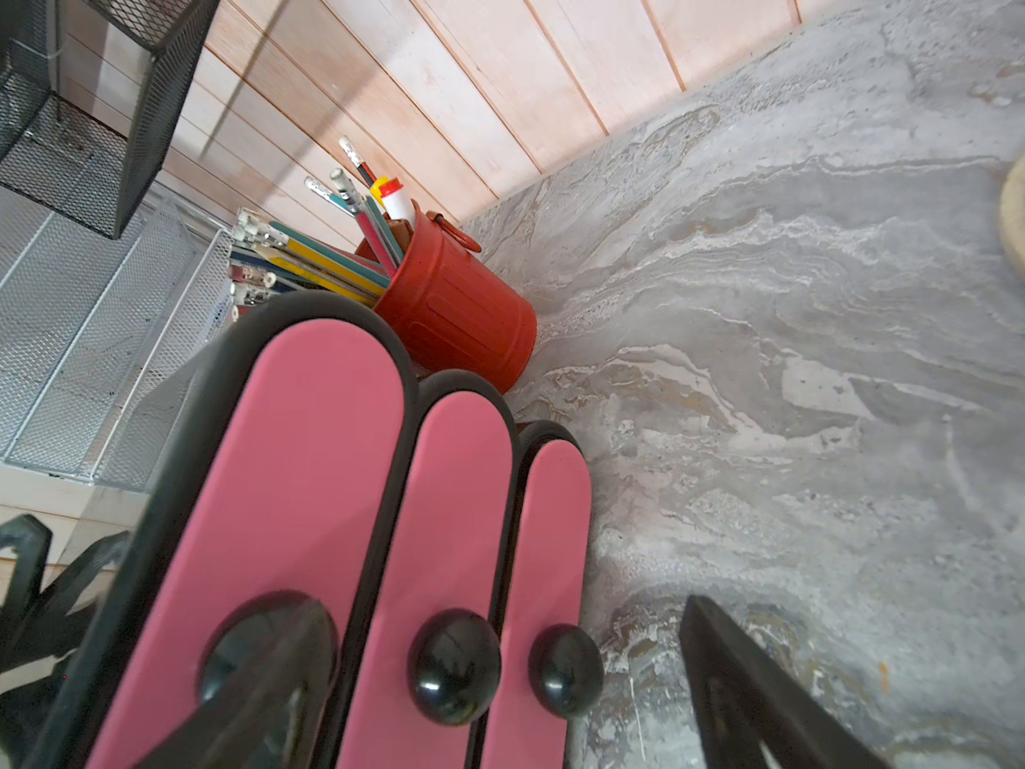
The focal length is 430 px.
- gripper opening for the round black knob seen at 455,650: 3cm.
